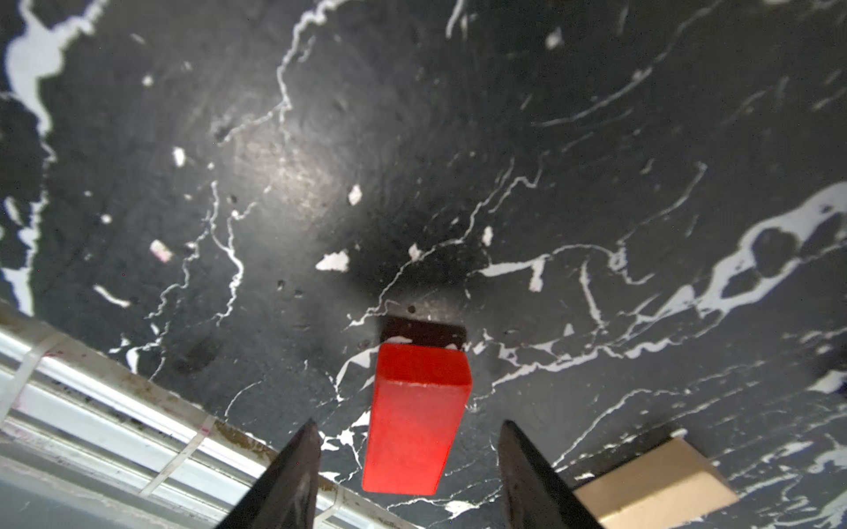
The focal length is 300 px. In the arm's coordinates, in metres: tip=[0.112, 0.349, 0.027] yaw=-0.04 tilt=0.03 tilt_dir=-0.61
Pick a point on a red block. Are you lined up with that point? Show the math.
Red block: pixel (416, 416)
Going straight down, the gripper lands at: (413, 429)
Gap right in the image ≈ 0.002 m
Gap up in the image ≈ 0.006 m
Image right, in the arm's axes = (cos(yaw), sin(yaw)) = (cos(-0.04), sin(-0.04)) = (0.999, -0.040)
Image up, in the arm's axes = (-sin(yaw), cos(yaw)) = (0.040, 0.999)
Move = gap right × image right + gap up × image up = 0.002 × (0.999, -0.040) + 0.006 × (0.040, 0.999) = (0.002, 0.006) m
Target = tip + move = (0.112, 0.349) + (0.002, 0.006) = (0.114, 0.355) m
Distance to move = √(0.002² + 0.006²) = 0.006 m
Lined up (within 0.02 m)? 0.006 < 0.02, so yes
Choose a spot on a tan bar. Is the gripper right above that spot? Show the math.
Tan bar: pixel (655, 476)
Going straight down, the gripper lands at: (413, 429)
Gap right in the image ≈ 0.102 m
Gap up in the image ≈ -0.038 m
Image right, in the arm's axes = (cos(yaw), sin(yaw)) = (cos(-0.04), sin(-0.04)) = (0.999, -0.040)
Image up, in the arm's axes = (-sin(yaw), cos(yaw)) = (0.040, 0.999)
Move = gap right × image right + gap up × image up = 0.102 × (0.999, -0.040) + (-0.038) × (0.040, 0.999) = (0.100, -0.042) m
Target = tip + move = (0.112, 0.349) + (0.100, -0.042) = (0.212, 0.307) m
Distance to move = √(0.100² + (-0.042)²) = 0.108 m
Lined up (within 0.02 m)? 0.108 ≥ 0.02, so no
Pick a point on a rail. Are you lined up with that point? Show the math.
Rail: pixel (91, 402)
Going straight down, the gripper lands at: (413, 429)
Gap right in the image ≈ -0.126 m
Gap up in the image ≈ -0.010 m, ignoring height (the point only appears above the landing spot because of the viewpoint)
Image right, in the arm's axes = (cos(yaw), sin(yaw)) = (cos(-0.04), sin(-0.04)) = (0.999, -0.040)
Image up, in the arm's axes = (-sin(yaw), cos(yaw)) = (0.040, 0.999)
Move = gap right × image right + gap up × image up = -0.126 × (0.999, -0.040) + (-0.010) × (0.040, 0.999) = (-0.126, -0.005) m
Target = tip + move = (0.112, 0.349) + (-0.126, -0.005) = (-0.014, 0.344) m
Distance to move = √((-0.126)² + (-0.005)²) = 0.126 m
Lined up (within 0.02 m)? 0.126 ≥ 0.02, so no
